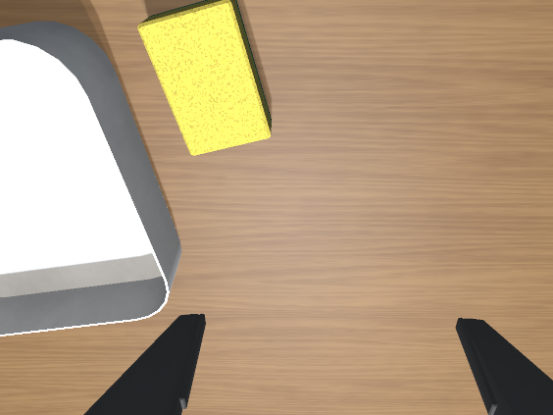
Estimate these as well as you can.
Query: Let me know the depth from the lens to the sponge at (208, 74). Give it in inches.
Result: 11.9
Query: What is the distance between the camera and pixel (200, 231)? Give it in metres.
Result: 0.417
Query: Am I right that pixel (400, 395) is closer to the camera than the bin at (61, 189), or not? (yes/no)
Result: No.
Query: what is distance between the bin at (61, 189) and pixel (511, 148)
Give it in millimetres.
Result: 389
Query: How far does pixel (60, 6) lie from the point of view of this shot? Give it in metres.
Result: 0.308
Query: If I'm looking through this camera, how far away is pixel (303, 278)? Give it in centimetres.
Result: 44.8
